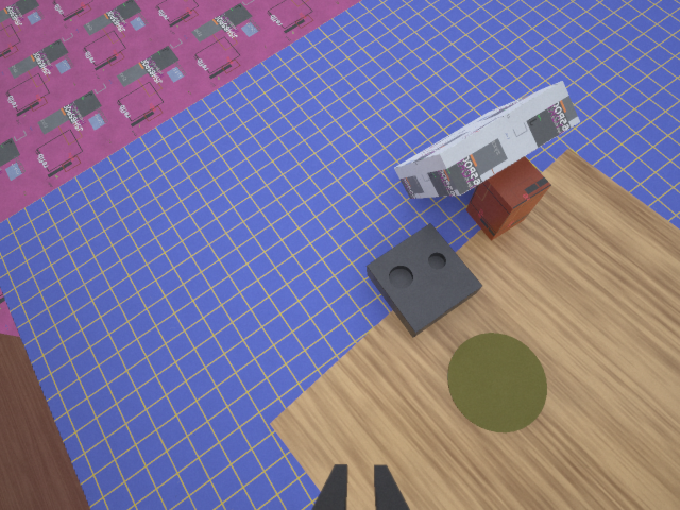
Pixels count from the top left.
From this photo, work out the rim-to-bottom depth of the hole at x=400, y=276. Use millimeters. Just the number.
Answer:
10
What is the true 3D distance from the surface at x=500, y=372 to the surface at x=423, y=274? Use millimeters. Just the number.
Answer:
111
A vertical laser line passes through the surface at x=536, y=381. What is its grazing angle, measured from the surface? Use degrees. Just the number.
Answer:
90
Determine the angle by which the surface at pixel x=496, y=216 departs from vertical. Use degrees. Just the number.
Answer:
0
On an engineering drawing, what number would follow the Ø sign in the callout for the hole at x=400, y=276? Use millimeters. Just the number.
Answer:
22
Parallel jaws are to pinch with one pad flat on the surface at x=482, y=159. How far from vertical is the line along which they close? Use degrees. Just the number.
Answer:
30
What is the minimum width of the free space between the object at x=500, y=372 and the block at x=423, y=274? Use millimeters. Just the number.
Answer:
29
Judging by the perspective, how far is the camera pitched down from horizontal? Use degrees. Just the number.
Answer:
70
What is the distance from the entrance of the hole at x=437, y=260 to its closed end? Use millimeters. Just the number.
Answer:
9
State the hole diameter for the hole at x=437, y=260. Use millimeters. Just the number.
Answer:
16
